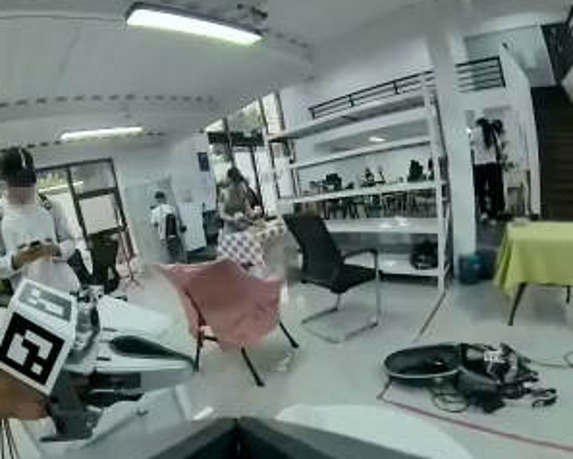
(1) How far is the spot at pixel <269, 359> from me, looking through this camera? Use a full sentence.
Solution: The spot at pixel <269, 359> sits 75.4 in from the camera.
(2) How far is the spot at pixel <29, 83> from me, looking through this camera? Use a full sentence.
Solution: The spot at pixel <29, 83> sits 88.0 in from the camera.
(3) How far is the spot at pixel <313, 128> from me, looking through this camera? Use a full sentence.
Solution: The spot at pixel <313, 128> sits 133.6 in from the camera.
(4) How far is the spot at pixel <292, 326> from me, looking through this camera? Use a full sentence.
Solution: The spot at pixel <292, 326> sits 93.3 in from the camera.
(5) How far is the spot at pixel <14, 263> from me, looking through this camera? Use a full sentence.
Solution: The spot at pixel <14, 263> sits 38.2 in from the camera.
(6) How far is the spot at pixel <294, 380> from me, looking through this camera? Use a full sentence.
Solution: The spot at pixel <294, 380> sits 64.9 in from the camera.
